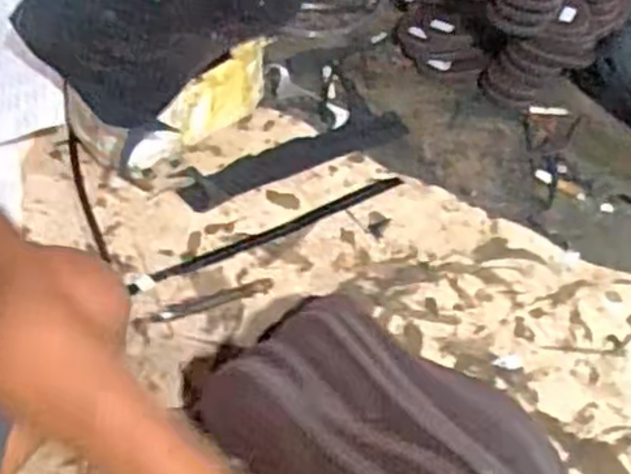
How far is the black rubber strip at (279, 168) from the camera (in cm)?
83.2
